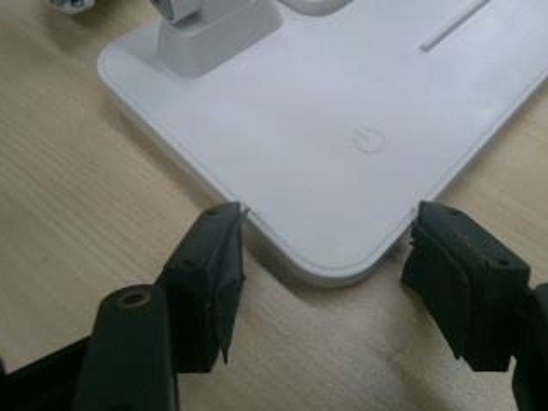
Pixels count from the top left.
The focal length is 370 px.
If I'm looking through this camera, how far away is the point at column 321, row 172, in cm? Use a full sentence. Along the camera's viewing axis, the point at column 321, row 172 is 10.2 centimetres out.
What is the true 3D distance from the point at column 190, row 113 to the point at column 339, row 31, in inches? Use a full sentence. A straight line from the point at column 190, row 113 to the point at column 339, row 31 would be 2.7 inches long.
